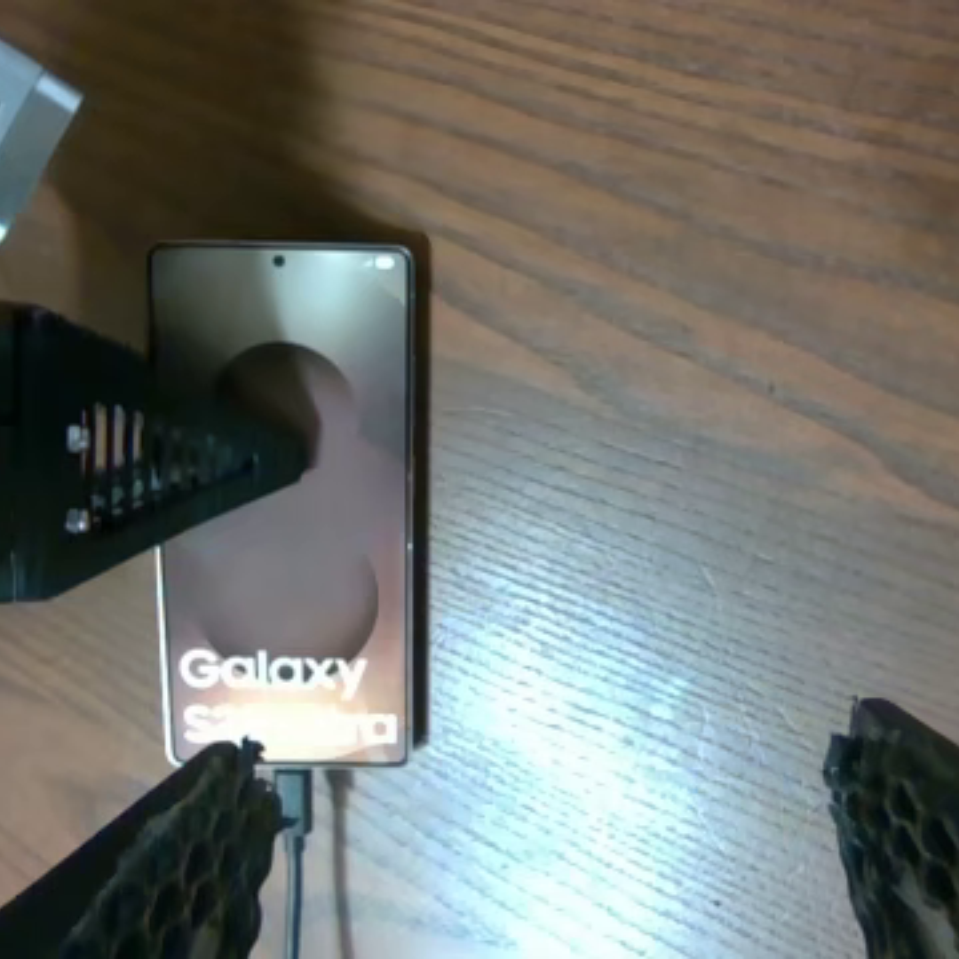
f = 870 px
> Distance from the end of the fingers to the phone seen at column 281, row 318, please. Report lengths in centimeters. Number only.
19.0
